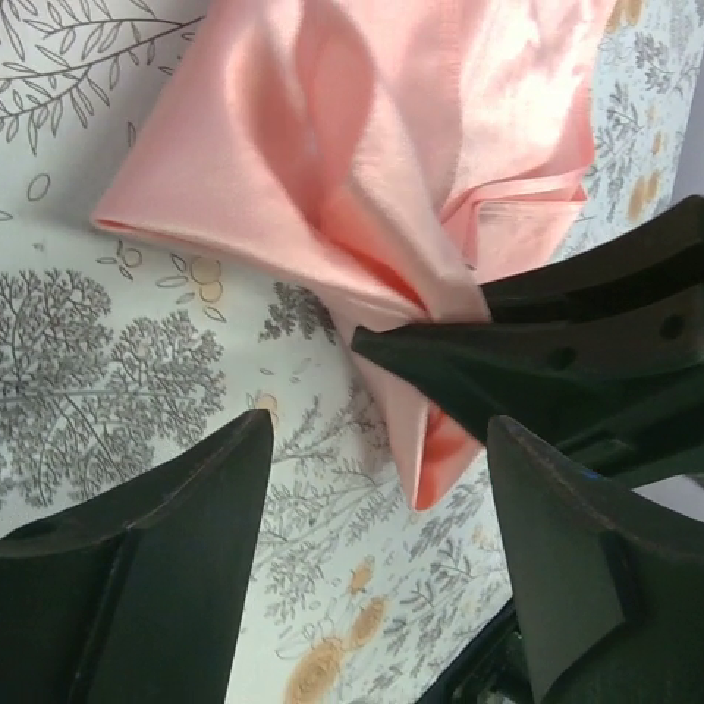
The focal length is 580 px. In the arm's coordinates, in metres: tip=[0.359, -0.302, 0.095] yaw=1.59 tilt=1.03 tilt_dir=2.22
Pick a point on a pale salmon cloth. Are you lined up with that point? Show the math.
Pale salmon cloth: pixel (383, 153)
Where the gripper would land, going straight down: (204, 366)
Error right in the picture ≈ 0.029 m
Error up in the picture ≈ 0.066 m
Picture right, in the arm's axes = (cos(yaw), sin(yaw)) = (cos(1.59), sin(1.59)) = (-0.019, 1.000)
Picture up, in the arm's axes = (-sin(yaw), cos(yaw)) = (-1.000, -0.019)
Move = error right × picture right + error up × picture up = 0.029 × (-0.019, 1.000) + 0.066 × (-1.000, -0.019) = (-0.067, 0.028) m
Target = tip + move = (0.359, -0.302) + (-0.067, 0.028) = (0.292, -0.274) m
Length of the move = √((-0.067)² + 0.028²) = 0.073 m
Lined up (within 0.02 m)? 0.073 ≥ 0.02, so no
